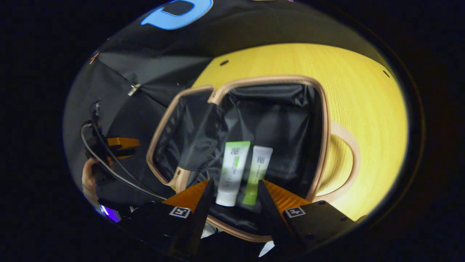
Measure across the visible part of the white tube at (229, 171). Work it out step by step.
Physical size ~ 4.1 cm
Endpoints: (221, 170), (242, 174)
Apparent size = sqrt((242 - 221)**2 + (174 - 170)**2) = 21 px
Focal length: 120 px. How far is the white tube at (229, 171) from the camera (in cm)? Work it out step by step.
Distance = focal length * physical size / apparent size = 120 * 4.1 / 21 = 23.4 cm
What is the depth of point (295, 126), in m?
0.198
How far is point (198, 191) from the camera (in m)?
0.114
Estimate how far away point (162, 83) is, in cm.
57.7
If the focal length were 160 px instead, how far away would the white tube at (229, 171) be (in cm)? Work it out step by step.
Distance = focal length * physical size / apparent size = 160 * 4.1 / 21 = 31.2 cm
